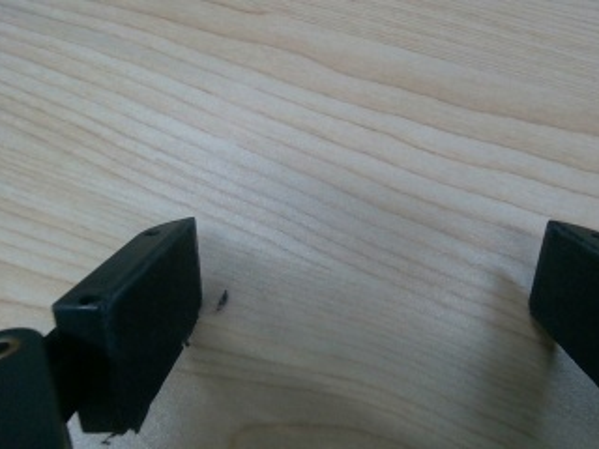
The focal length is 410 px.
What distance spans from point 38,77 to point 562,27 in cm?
19.1

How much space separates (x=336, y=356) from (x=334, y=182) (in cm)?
5.0

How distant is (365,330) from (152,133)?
90 millimetres

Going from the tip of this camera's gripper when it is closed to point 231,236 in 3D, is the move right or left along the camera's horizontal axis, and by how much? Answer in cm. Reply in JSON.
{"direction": "left", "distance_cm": 3.5}

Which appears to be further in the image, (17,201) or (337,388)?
(17,201)

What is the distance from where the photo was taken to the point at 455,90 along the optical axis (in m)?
0.133

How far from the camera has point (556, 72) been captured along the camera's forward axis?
0.135m

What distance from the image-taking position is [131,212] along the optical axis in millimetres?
120

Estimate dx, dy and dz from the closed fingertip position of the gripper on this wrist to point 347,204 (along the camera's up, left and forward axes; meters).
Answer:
(0.012, 0.002, 0.004)

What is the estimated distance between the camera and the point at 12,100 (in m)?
0.143

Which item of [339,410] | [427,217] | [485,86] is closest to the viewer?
[339,410]

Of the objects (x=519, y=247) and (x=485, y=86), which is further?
(x=485, y=86)

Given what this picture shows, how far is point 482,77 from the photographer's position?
0.136 meters

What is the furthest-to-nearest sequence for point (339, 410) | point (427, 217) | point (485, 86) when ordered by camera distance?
point (485, 86) > point (427, 217) > point (339, 410)

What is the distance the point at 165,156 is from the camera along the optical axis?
128 millimetres

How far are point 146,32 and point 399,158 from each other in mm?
107

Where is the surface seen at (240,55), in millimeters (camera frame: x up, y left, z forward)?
(61, 21, 147)

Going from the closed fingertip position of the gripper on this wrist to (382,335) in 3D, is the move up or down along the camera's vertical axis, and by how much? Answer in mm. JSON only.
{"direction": "down", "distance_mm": 21}

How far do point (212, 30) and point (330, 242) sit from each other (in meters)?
0.098

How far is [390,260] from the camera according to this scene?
107mm

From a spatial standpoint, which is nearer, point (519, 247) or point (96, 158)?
point (519, 247)

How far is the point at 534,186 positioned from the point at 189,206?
0.100 m

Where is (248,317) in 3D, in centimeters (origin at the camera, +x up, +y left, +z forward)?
(-2.3, 1.3, 10.3)

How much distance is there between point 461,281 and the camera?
10.3 cm

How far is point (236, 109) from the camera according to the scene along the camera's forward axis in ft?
0.443

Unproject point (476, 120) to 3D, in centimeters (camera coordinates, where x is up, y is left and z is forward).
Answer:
(3.3, -5.7, 12.7)

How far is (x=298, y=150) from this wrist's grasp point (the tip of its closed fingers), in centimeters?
3.6
